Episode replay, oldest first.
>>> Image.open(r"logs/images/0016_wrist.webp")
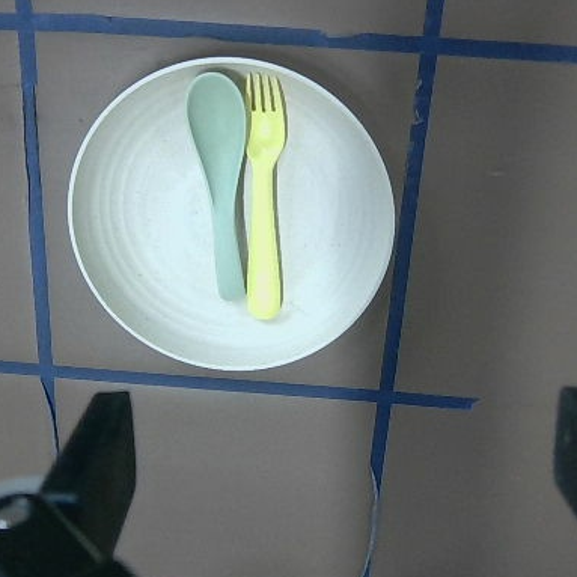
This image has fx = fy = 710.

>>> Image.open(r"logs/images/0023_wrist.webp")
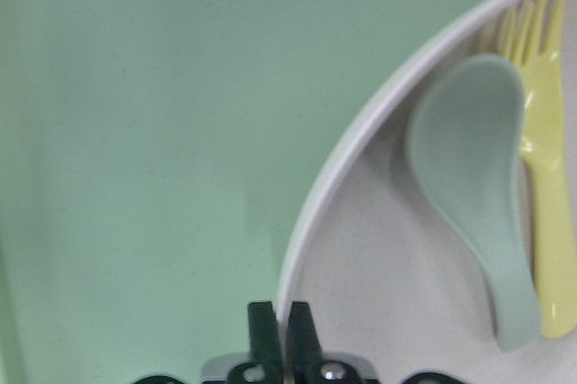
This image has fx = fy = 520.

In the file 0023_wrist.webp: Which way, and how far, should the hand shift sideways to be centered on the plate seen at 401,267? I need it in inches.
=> Right: 1.7 in
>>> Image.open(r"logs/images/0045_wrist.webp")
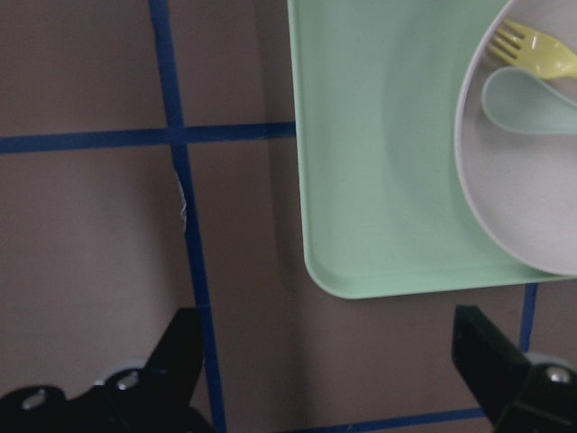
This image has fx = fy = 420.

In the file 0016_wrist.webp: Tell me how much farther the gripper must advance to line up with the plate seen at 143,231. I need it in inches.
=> ~11.9 in
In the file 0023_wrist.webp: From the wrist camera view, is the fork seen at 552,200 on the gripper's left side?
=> Nope
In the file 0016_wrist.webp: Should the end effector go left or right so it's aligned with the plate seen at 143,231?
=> Left
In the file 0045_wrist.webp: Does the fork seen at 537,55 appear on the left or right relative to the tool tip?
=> Right
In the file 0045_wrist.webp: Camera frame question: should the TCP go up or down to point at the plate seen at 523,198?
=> Up
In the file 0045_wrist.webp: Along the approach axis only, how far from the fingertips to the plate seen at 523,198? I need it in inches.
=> ~5.4 in
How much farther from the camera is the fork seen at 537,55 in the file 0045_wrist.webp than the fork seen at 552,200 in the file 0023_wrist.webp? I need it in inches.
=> 2.9 in
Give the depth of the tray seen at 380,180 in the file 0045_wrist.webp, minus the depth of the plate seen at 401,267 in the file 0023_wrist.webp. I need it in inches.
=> 3.6 in
